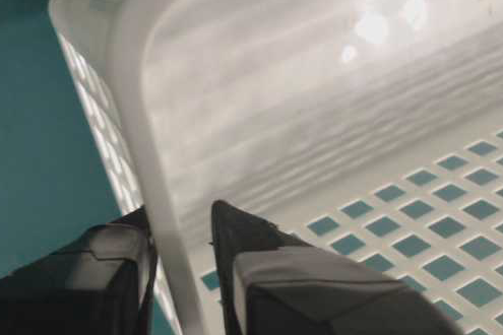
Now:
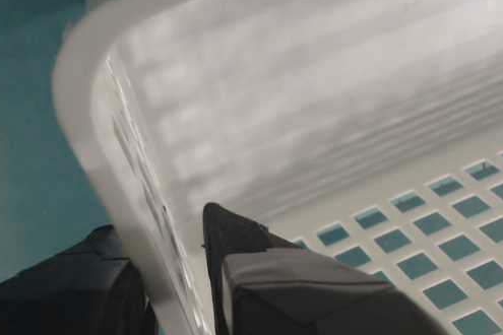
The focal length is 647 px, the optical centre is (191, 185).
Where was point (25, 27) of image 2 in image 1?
out of view
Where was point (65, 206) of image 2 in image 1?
[12, 212]
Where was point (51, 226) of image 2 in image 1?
out of view
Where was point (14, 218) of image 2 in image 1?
out of view
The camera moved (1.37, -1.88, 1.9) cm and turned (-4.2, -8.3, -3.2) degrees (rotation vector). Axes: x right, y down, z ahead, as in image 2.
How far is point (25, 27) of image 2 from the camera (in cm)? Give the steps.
Match in image 1: out of view, so can't triangulate
Estimated depth ~ 20.6 cm
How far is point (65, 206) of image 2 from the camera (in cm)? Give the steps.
Match in image 1: (12, 212)
Lens distortion: small
Corrected for the turn = (12, 212) rotated by (4.2, 8.3, 3.2) degrees = (110, 157)
Parallax in y = 157 - 206 = -49 px
Pixels from centre = 157 - 185 = -28 px
Depth = (focal length * move down - pixels from centre * move ahead) / parallax = (647 * (-1.88) - (-28) * 1.9) / (-49) = (-1216.36 - (-53.2)) / (-49) = -1163.16 / (-49) = 23.7 cm
